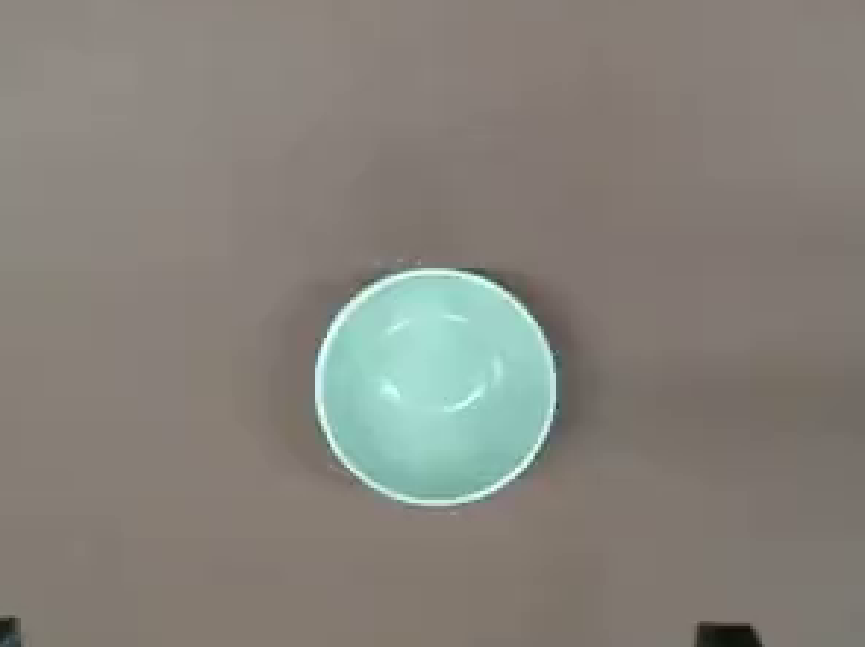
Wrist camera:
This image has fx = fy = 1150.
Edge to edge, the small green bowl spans 125 millimeters.
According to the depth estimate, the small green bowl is 613 millimeters from the camera.
